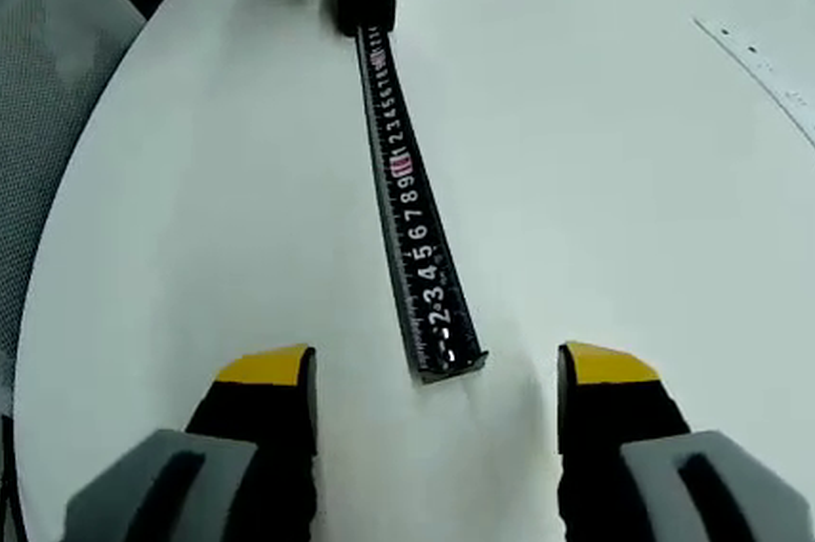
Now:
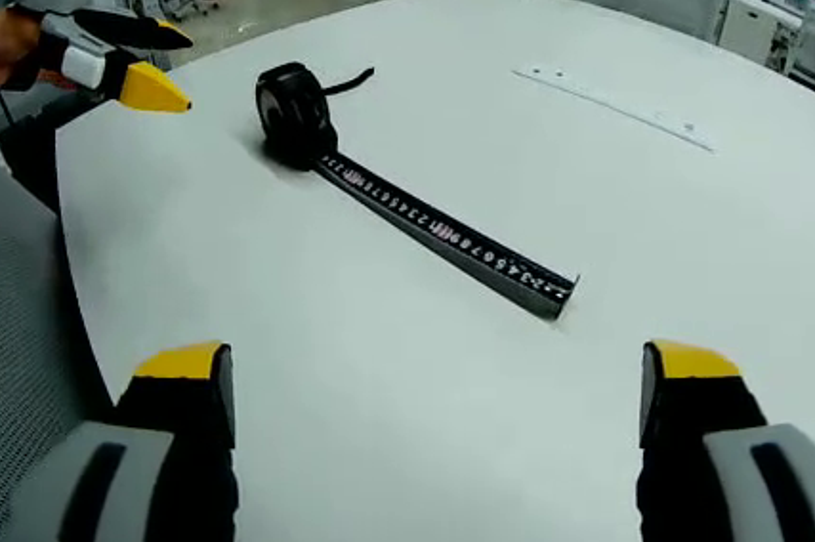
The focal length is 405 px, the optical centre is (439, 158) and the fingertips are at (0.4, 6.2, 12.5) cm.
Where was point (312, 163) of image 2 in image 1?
[355, 29]
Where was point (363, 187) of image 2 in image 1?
[376, 73]
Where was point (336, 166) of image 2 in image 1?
[374, 41]
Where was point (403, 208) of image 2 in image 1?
[389, 115]
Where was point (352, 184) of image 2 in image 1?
[370, 64]
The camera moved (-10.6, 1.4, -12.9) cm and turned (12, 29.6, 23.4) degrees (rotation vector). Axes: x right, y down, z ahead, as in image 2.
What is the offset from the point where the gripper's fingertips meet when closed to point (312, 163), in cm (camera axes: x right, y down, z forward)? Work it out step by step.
In image 1: (355, 29)
Lens distortion: small
Corrected for the turn = (355, 29) rotated by (-12, -29.6, -23.4) degrees = (53, 198)
Shift in x = 53 - 312 = -259 px
Pixels from centre = 53 - 439 = -386 px
Depth = (focal length * move right - pixels from centre * move ahead) / shift = (405 * (-10.6) - (-386) * (-12.9)) / (-259) = (-4293 - 4979.4) / (-259) = -9272.4 / (-259) = 35.8 cm
Right of the camera ~ -11.7 cm
Down from the camera ~ 0.4 cm
Offset = (right, down, depth) - fingertips = (-11.7, 0.4, 35.8) - (0.4, 6.2, 12.5) = (-12.1, -5.8, 23.3) cm
Between the fingers? no
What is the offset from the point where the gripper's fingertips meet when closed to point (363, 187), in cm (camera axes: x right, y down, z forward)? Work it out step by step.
In image 1: (376, 73)
Lens distortion: small
Corrected for the turn = (376, 73) rotated by (-12, -29.6, -23.4) degrees = (106, 238)
Shift in x = 106 - 363 = -257 px
Pixels from centre = 106 - 439 = -333 px
Depth = (focal length * move right - pixels from centre * move ahead) / shift = (405 * (-10.6) - (-333) * (-12.9)) / (-257) = (-4293 - 4295.7) / (-257) = -8588.7 / (-257) = 33.4 cm
Right of the camera = (x - centre x) * depth / focal length = (363 - 439) * 33.4 / 405 = -6.3 cm
Down from the camera = (y - centre y) * depth / focal length = (187 - 158) * 33.4 / 405 = 2.4 cm
Offset = (right, down, depth) - fingertips = (-6.3, 2.4, 33.4) - (0.4, 6.2, 12.5) = (-6.7, -3.8, 20.9) cm
Between the fingers? no
